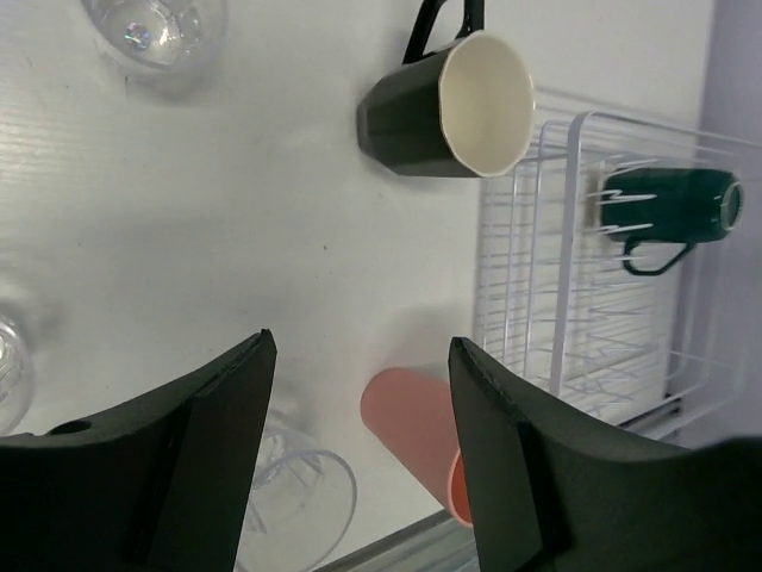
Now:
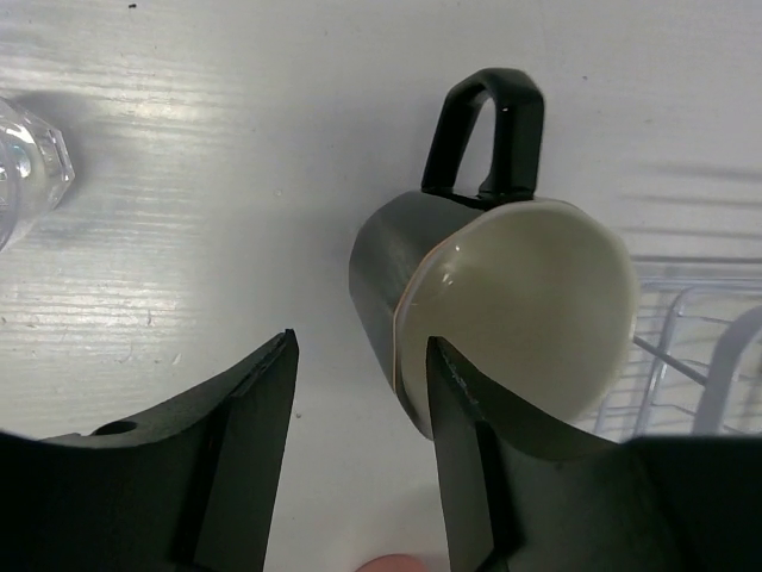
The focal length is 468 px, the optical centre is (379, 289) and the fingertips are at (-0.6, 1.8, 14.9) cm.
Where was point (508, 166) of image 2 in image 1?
[471, 9]
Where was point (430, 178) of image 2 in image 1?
[409, 52]
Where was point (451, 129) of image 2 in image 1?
[424, 16]
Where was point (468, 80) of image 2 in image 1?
out of view
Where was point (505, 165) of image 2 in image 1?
[469, 13]
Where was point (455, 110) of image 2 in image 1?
[428, 3]
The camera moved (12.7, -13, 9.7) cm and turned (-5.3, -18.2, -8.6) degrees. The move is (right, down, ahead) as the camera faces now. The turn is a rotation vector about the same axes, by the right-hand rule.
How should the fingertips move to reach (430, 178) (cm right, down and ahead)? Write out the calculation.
In image 1: (409, 52)
Lens distortion: small
With the camera's turn undone = (409, 52) rotated by (5.3, 18.2, 8.6) degrees = (619, -10)
Parallax in x = 619 - 430 = 189 px
Pixels from centre = 619 - 379 = 240 px
Depth = (focal length · move right - pixels from centre · move ahead) / parallax = (468 · 12.7 - 240 · 9.7) / 189 = (5943.6 - 2328) / 189 = 3615.6 / 189 = 19.1 cm
Right of the camera = (x - centre x) · depth / focal length = (430 - 379) · 19.1 / 468 = 2.1 cm
Down from the camera = (y - centre y) · depth / focal length = (178 - 289) · 19.1 / 468 = -4.5 cm
Offset = (right, down, depth) - fingertips = (2.1, -4.5, 19.1) - (-0.6, 1.8, 14.9) = (2.7, -6.3, 4.2) cm
Between the fingers? no
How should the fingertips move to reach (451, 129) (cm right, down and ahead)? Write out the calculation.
In image 1: (424, 16)
Lens distortion: small
With the camera's turn undone = (424, 16) rotated by (5.3, 18.2, 8.6) degrees = (646, -55)
Parallax in x = 646 - 451 = 195 px
Pixels from centre = 646 - 379 = 267 px
Depth = (focal length · move right - pixels from centre · move ahead) / parallax = (468 · 12.7 - 267 · 9.7) / 195 = (5943.6 - 2589.9) / 195 = 3353.7 / 195 = 17.2 cm
Right of the camera = (x - centre x) · depth / focal length = (451 - 379) · 17.2 / 468 = 2.6 cm
Down from the camera = (y - centre y) · depth / focal length = (129 - 289) · 17.2 / 468 = -5.9 cm
Offset = (right, down, depth) - fingertips = (2.6, -5.9, 17.2) - (-0.6, 1.8, 14.9) = (3.2, -7.7, 2.3) cm
Between the fingers? no
